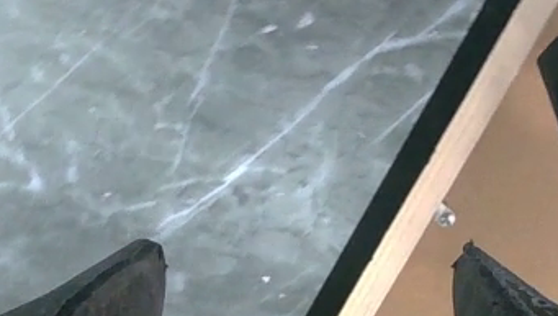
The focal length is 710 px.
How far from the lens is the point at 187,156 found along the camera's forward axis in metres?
0.25

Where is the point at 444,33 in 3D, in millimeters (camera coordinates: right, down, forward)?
(62, -47, 263)

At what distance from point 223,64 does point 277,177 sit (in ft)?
0.16

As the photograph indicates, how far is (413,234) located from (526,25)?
89 millimetres

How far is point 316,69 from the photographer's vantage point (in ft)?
0.83

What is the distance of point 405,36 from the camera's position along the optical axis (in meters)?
0.26

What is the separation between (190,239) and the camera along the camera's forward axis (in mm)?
265

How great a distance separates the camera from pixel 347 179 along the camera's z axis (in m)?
0.27

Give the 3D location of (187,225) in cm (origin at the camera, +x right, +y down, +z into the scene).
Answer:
(-3.3, 2.5, 26.2)

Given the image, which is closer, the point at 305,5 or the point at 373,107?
the point at 305,5

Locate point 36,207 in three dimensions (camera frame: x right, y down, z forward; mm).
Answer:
(-81, 17, 244)

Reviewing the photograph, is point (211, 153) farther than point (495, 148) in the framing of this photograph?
No

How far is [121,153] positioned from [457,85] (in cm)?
12.4

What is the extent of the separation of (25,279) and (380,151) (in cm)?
13.7

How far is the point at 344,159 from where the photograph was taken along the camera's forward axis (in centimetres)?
27.1

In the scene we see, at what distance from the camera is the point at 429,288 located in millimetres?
294

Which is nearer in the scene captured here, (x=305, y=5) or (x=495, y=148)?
(x=305, y=5)

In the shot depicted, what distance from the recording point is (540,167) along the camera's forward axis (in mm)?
285

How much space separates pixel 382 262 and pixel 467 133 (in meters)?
0.06

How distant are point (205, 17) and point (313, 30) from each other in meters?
0.04

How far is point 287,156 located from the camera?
263 mm
